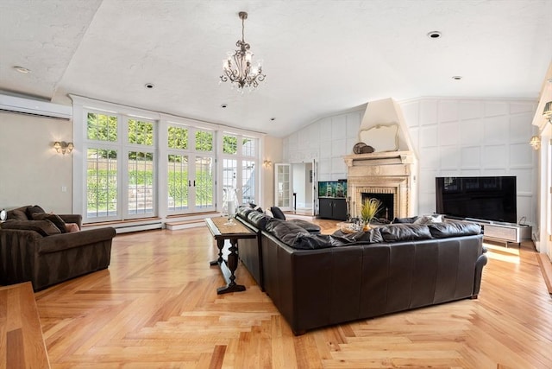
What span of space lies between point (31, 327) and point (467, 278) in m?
4.04

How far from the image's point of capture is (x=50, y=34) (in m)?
3.13

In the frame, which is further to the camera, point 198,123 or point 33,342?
point 198,123

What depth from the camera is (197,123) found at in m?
7.96

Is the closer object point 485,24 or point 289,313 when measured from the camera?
point 289,313

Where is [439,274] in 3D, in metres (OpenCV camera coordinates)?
(1.56, 0.86, 2.63)

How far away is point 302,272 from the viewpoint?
7.06 ft

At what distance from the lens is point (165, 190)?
23.9 feet

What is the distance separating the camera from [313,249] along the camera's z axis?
2223mm

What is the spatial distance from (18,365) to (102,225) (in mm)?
4767

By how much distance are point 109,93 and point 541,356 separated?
7.46 m

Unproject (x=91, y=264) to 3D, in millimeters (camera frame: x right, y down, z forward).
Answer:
(-2488, 1084, 3721)

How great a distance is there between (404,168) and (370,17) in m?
4.11

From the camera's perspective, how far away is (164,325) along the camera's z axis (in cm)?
236

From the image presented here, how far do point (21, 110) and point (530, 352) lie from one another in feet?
25.4

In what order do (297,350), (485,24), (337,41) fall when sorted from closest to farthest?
(297,350) < (485,24) < (337,41)

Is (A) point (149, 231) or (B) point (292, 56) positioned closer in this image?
(B) point (292, 56)

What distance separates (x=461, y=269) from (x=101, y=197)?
271 inches

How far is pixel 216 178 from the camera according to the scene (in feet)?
28.0

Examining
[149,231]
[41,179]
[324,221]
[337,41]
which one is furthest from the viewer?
[324,221]

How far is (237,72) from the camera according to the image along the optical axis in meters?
3.65

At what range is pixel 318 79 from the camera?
5.93 metres

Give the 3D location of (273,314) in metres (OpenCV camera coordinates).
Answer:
(-0.02, 1.20, 2.55)
